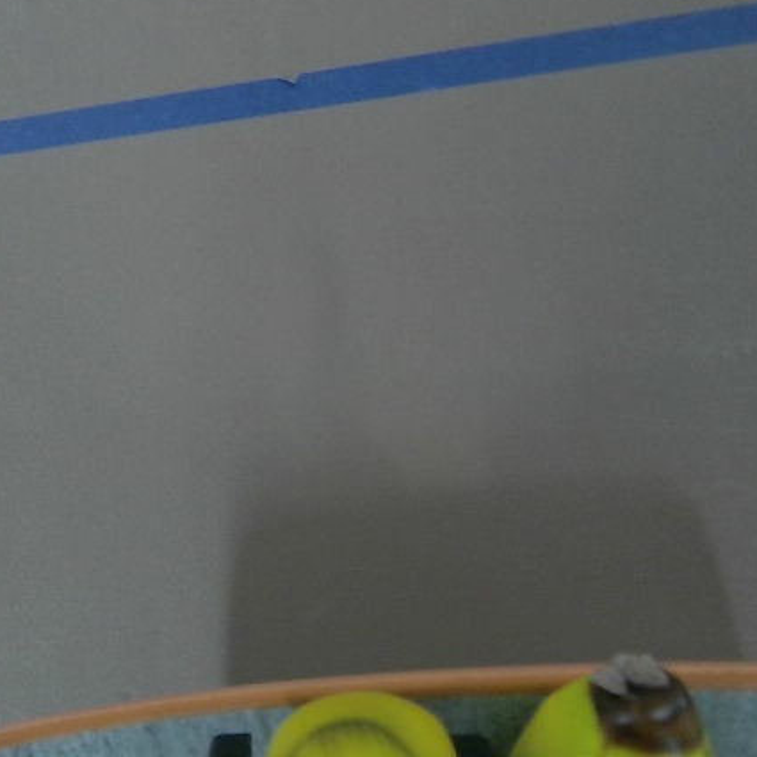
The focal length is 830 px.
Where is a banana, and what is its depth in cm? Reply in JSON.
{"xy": [353, 722], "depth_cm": 15.8}
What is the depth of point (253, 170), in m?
0.231
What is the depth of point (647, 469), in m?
0.213
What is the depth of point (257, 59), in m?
0.232
